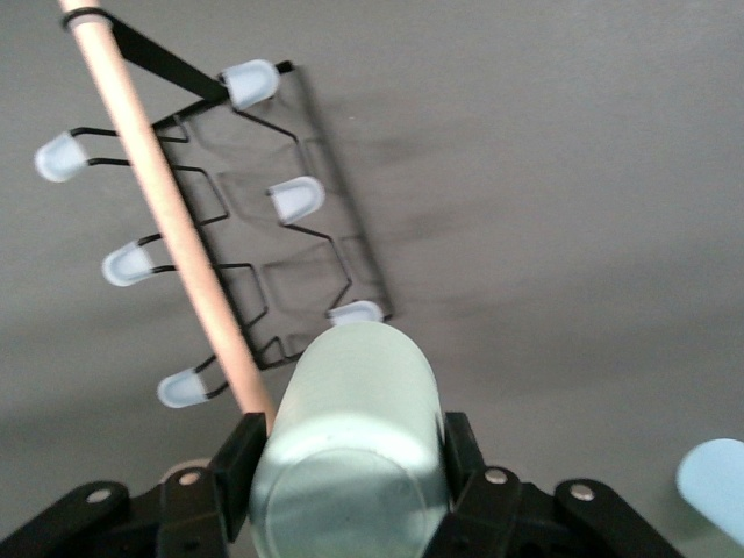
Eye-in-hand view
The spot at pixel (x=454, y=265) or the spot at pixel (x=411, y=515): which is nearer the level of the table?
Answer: the spot at pixel (x=454, y=265)
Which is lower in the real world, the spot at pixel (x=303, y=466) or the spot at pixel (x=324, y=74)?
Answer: the spot at pixel (x=324, y=74)
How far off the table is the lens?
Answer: 38.7 centimetres
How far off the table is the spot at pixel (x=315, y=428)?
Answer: 27.9 centimetres
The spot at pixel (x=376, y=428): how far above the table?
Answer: 28.0 centimetres
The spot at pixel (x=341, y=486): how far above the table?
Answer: 28.4 centimetres
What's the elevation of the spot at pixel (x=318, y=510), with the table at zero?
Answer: 28.4 centimetres
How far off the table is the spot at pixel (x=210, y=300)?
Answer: 17.7 centimetres
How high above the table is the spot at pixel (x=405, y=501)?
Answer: 28.4 centimetres
